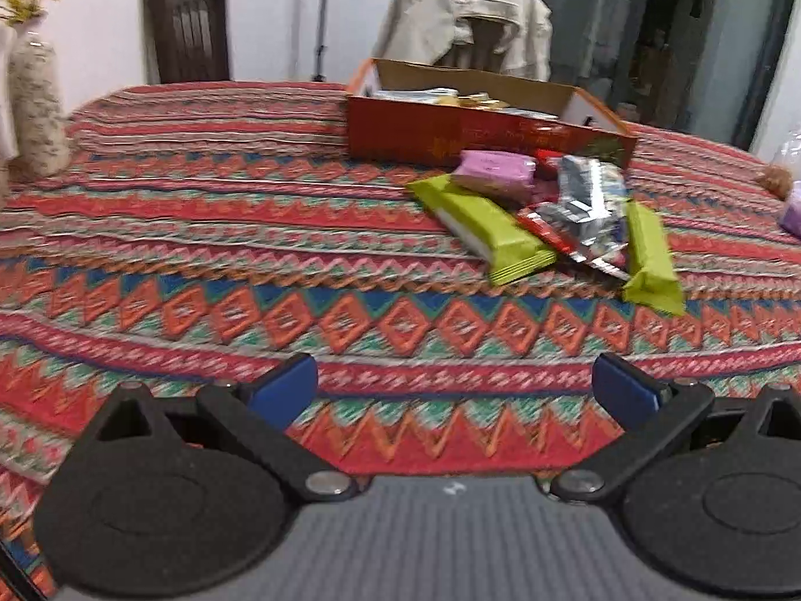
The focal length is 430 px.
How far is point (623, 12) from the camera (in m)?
2.007
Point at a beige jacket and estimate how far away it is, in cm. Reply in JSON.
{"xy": [429, 12], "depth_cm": 119.5}
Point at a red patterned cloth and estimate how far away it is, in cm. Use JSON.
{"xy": [210, 234], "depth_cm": 30.3}
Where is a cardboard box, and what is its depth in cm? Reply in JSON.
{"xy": [384, 129], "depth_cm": 43.2}
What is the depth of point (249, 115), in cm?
52.4
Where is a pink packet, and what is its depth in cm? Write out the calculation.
Location: (493, 173)
Opposite edges: (461, 164), (533, 181)
Span in the image = sqrt((533 - 461)**2 + (181 - 164)**2) = 74 px
Physical span ~ 6.5 cm
Depth = focal length * physical span / span in the image = 430 * 6.5 / 74 = 37.8 cm
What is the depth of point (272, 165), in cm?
41.2
